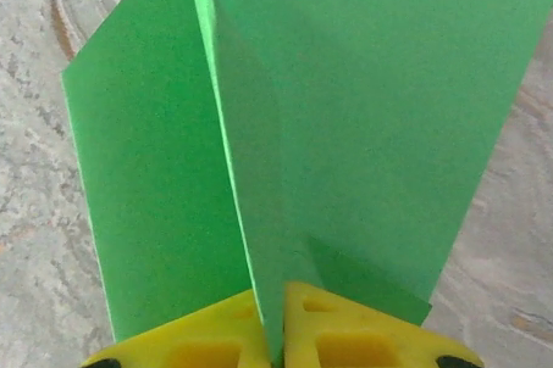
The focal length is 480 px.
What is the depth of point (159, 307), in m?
0.099
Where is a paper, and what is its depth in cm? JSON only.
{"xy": [368, 5], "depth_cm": 12.0}
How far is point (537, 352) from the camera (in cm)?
10.8
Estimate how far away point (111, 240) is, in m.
0.103
